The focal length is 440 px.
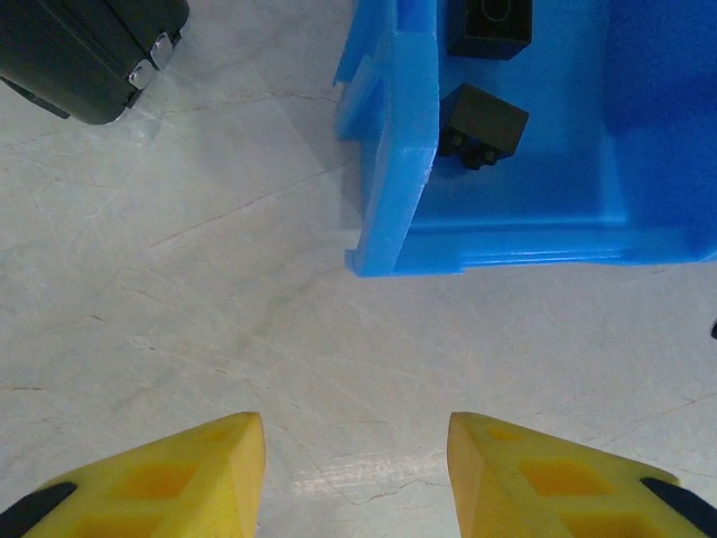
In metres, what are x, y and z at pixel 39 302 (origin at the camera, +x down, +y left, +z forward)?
(0.014, 0.138, 0.192)

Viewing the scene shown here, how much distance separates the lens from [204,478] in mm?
65

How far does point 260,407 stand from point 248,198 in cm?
9.9

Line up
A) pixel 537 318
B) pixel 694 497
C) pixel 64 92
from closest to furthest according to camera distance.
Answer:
pixel 694 497 → pixel 64 92 → pixel 537 318

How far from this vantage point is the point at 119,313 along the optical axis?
19.8 centimetres

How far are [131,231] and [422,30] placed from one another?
155 millimetres

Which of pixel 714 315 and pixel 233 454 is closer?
pixel 233 454

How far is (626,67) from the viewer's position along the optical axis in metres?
0.208

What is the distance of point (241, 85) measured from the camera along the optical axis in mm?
199

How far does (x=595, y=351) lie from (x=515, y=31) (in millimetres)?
167

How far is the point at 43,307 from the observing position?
0.632 feet

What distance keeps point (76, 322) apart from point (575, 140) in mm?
254

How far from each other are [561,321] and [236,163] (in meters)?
0.184

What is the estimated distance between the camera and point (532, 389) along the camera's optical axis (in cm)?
23.3

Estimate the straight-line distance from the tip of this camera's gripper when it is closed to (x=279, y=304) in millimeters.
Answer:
123

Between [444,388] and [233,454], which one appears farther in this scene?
[444,388]

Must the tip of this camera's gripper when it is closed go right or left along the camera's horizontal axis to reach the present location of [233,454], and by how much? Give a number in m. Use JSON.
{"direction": "left", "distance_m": 0.020}

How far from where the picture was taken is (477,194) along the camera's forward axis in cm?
21.7

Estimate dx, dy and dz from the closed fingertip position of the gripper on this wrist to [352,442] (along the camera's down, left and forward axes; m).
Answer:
(0.051, 0.001, 0.127)

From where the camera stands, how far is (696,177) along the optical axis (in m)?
0.176

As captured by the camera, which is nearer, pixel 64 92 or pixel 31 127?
pixel 64 92

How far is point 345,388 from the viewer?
8.55 inches

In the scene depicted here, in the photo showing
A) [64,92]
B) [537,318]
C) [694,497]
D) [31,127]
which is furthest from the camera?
[537,318]

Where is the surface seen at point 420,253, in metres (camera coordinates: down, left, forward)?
(-0.006, -0.025, 0.160)

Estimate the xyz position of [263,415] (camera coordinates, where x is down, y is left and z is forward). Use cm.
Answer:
(7.0, 4.3, 21.2)

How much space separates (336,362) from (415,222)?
0.078 metres

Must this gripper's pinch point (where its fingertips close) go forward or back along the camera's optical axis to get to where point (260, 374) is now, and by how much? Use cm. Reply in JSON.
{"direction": "forward", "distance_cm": 11.7}
